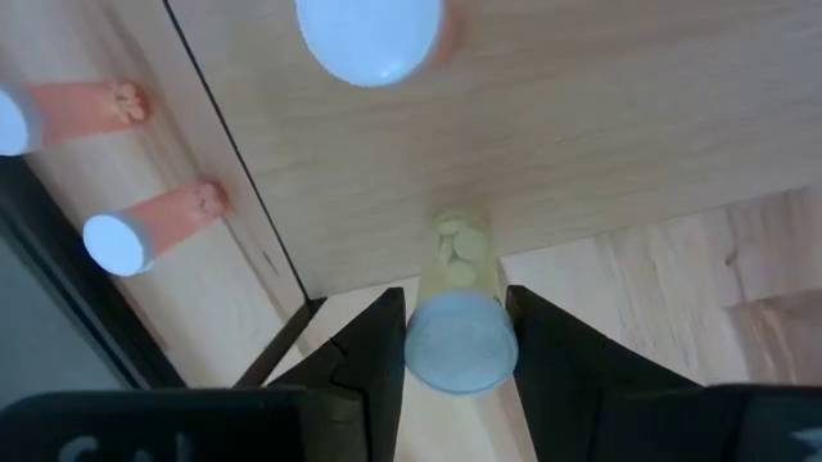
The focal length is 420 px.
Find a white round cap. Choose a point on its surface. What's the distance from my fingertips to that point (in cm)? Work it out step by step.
Where the fingertips would meet: at (453, 307), depth ≈ 11.0 cm
White round cap: at (369, 37), depth ≈ 7.1 cm
Ahead = object depth - fingertip depth = 7.1 - 11.0 = -3.9 cm
Right of the fingertips ≈ -1.8 cm
Down from the fingertips ≈ -5.3 cm
Distance = sqrt(ahead^2 + right^2 + down^2) = sqrt((-3.9)^2 + (-1.8)^2 + (-5.3)^2) = 6.8 cm
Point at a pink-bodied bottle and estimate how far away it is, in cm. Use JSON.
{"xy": [130, 235], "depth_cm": 15.6}
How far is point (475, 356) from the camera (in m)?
0.088
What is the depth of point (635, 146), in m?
0.127
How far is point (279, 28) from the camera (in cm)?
13.0
